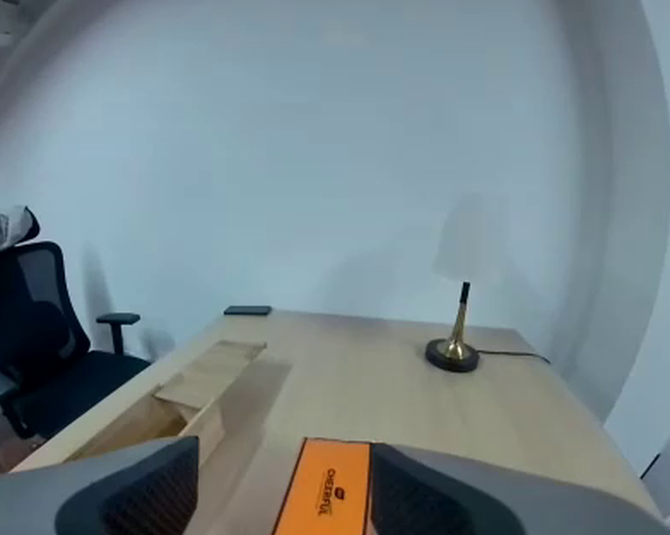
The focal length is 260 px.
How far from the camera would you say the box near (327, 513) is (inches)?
6.6 inches
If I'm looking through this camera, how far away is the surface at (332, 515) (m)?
0.167 meters
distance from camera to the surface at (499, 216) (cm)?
53.5 centimeters
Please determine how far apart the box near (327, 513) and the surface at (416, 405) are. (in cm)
30.9 centimeters
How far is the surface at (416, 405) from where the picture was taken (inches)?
17.0 inches
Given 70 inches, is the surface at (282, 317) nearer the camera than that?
Yes
